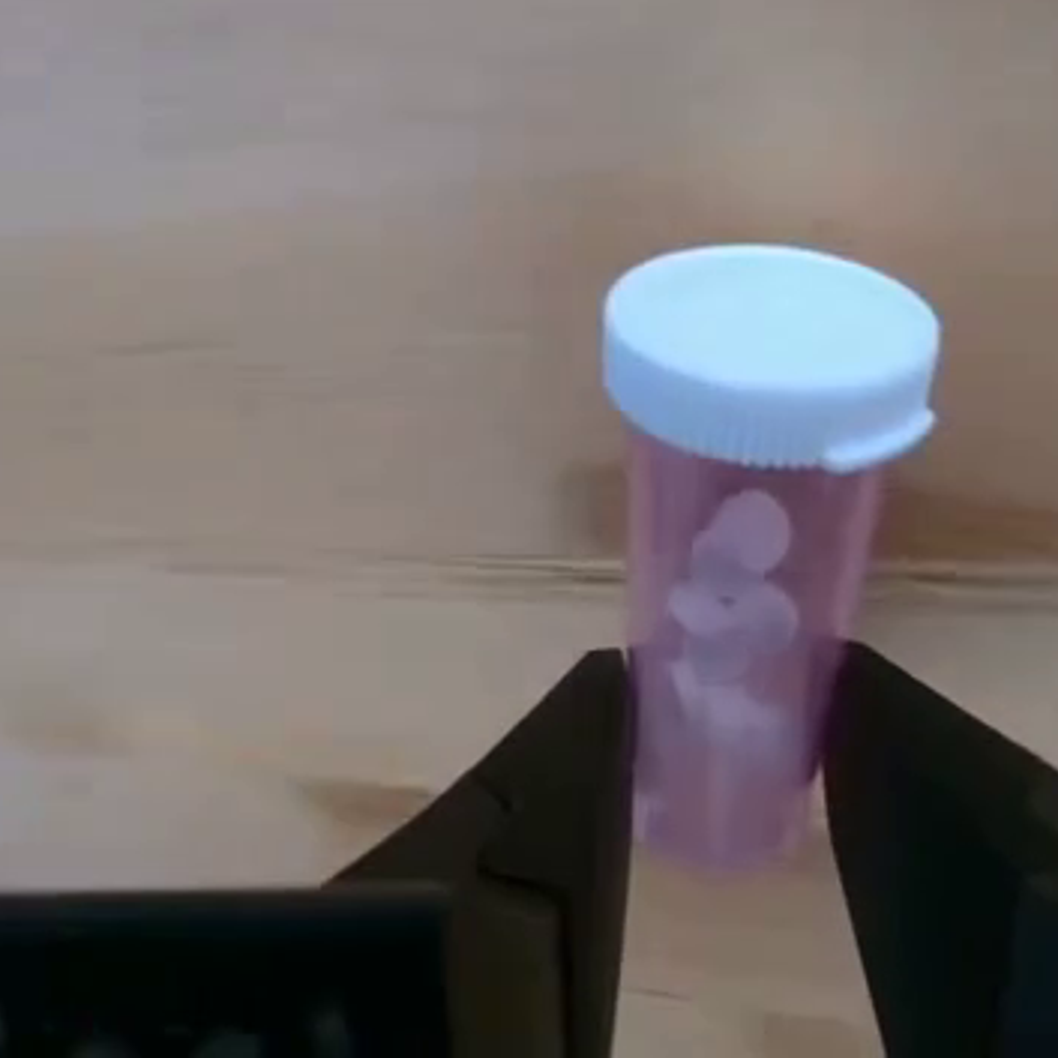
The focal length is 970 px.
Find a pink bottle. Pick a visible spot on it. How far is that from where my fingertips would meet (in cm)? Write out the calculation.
Where the fingertips would meet: pixel (733, 684), depth ≈ 10.9 cm
Pink bottle: pixel (771, 352), depth ≈ 7.5 cm
Ahead = object depth - fingertip depth = 7.5 - 10.9 = -3.4 cm
Right of the fingertips ≈ 0.0 cm
Down from the fingertips ≈ -3.1 cm
Distance = sqrt(ahead^2 + right^2 + down^2) = sqrt((-3.4)^2 + 0.0^2 + (-3.1)^2) = 4.6 cm
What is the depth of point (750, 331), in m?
0.077
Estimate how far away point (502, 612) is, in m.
0.122
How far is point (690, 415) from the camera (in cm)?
7.4
